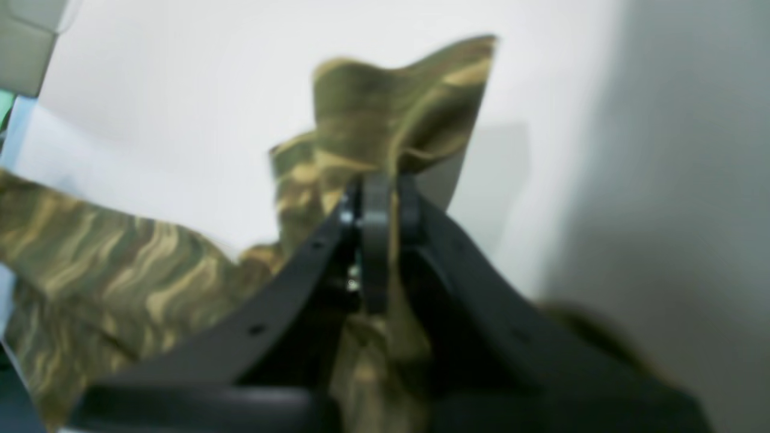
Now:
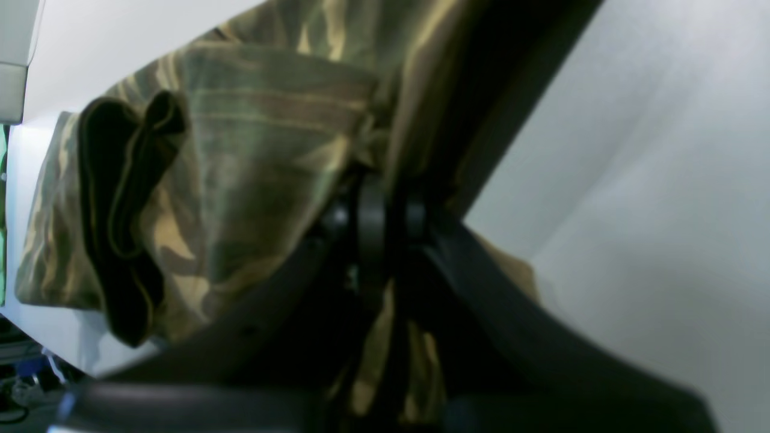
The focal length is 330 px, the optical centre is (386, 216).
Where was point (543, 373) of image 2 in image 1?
on the gripper
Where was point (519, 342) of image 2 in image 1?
on the gripper
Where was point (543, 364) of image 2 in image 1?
on the gripper
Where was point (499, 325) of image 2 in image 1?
on the gripper
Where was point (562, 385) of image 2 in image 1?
on the gripper
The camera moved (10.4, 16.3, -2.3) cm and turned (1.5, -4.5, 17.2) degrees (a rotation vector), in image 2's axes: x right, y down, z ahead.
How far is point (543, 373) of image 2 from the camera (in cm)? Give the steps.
In image 1: it moves with the camera, so can't triangulate
Estimated depth ≈ 4.9 cm
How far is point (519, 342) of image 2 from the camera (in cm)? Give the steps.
In image 1: it moves with the camera, so can't triangulate
Estimated depth ≈ 5.5 cm
